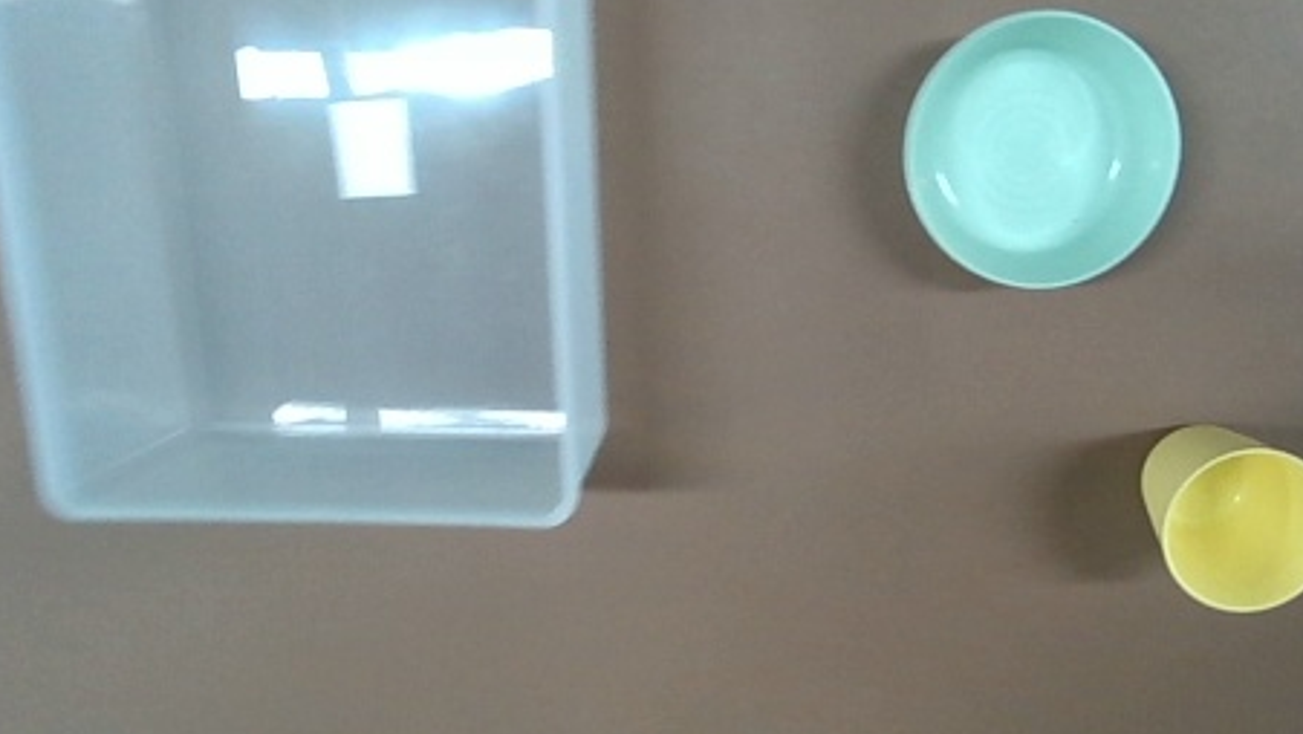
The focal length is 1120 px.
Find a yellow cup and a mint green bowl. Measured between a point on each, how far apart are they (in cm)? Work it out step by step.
Yellow cup: pixel (1240, 524), depth ~ 54.9 cm
Mint green bowl: pixel (1038, 148), depth ~ 53.5 cm
Gap across the image ~ 20.8 cm
Depth gap = 54.9 - 53.5 = 1.4 cm
Total distance = sqrt(gap across the image**2 + depth gap**2) = sqrt(20.8**2 + 1.4**2) = 20.8 cm
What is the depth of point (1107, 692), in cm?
60.3
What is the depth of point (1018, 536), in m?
0.584
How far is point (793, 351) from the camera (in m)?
0.565
